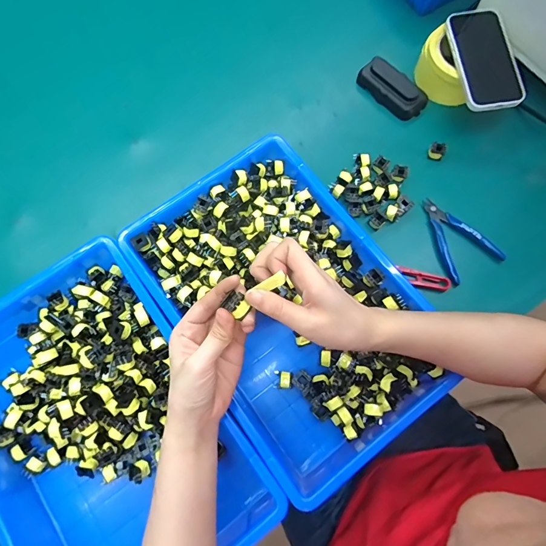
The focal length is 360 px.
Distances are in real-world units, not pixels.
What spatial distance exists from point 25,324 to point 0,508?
7.72 inches

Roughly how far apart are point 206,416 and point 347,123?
45.9 cm

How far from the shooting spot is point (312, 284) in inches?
11.70

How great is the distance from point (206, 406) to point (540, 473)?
28.7 cm

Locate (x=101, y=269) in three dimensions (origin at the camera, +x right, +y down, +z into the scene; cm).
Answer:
(-21.7, -0.5, 45.8)

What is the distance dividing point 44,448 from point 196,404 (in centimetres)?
24.0

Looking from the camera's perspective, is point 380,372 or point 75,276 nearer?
point 380,372

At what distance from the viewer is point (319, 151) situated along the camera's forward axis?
20.65 inches

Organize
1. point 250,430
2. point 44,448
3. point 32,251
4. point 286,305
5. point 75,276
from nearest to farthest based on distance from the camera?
point 286,305 < point 250,430 < point 44,448 < point 75,276 < point 32,251

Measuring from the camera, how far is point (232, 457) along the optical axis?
16.40 inches

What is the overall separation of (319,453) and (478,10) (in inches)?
24.56

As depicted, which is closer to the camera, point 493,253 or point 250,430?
point 250,430

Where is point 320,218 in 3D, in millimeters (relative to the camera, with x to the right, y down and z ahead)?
(59, -68, 446)

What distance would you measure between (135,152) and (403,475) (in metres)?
0.583

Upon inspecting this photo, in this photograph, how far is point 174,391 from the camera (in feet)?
1.015

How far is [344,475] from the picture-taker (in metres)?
0.361

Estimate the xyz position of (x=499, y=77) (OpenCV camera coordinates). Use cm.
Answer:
(31.0, -26.7, 49.4)

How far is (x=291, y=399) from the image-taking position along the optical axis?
434 millimetres

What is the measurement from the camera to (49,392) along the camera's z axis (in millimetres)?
400

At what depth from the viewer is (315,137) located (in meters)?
0.536

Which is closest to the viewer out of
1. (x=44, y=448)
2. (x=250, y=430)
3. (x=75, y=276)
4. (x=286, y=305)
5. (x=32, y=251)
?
(x=286, y=305)

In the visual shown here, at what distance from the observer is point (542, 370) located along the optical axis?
1.135 feet

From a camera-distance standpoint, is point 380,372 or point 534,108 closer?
point 380,372
